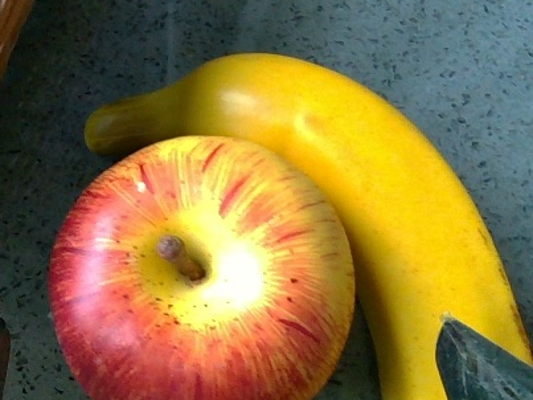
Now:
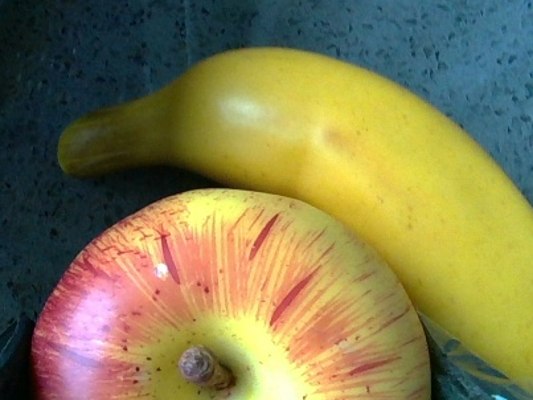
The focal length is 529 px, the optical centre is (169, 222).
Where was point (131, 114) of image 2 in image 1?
[149, 102]
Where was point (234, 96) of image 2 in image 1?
[235, 90]
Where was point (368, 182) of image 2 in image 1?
[337, 155]
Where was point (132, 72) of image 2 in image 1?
[147, 70]
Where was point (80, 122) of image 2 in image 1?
[105, 108]
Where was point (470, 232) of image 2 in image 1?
[412, 194]
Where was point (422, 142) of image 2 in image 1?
[378, 127]
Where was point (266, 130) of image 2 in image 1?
[260, 115]
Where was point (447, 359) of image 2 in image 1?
on the gripper
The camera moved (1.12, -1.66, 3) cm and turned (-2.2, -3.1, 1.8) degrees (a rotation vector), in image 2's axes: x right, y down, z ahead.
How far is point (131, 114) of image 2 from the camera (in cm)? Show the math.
In image 1: (149, 102)
Lens distortion: small
Corrected for the turn = (149, 102) rotated by (2.2, 3.1, -1.8) degrees = (173, 81)
Disparity in x = 173 - 131 = 42 px
Pixels from centre = 173 - 169 = 4 px
Depth = (focal length * move right - pixels from centre * move ahead) / disparity = (529 * 1.12 - 4 * 3) / 42 = (592.48 - 12) / 42 = 580.48 / 42 = 13.8 cm
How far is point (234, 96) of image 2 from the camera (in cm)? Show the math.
In image 1: (235, 90)
Lens distortion: small
Corrected for the turn = (235, 90) rotated by (2.2, 3.1, -1.8) degrees = (261, 65)
Disparity in y = 65 - 96 = -31 px
Pixels from centre = 65 - 222 = -157 px
Depth = (focal length * move down - pixels from centre * move ahead) / disparity = (529 * (-1.66) - (-157) * 3) / (-31) = (-878.14 - (-471)) / (-31) = -407.14 / (-31) = 13.1 cm
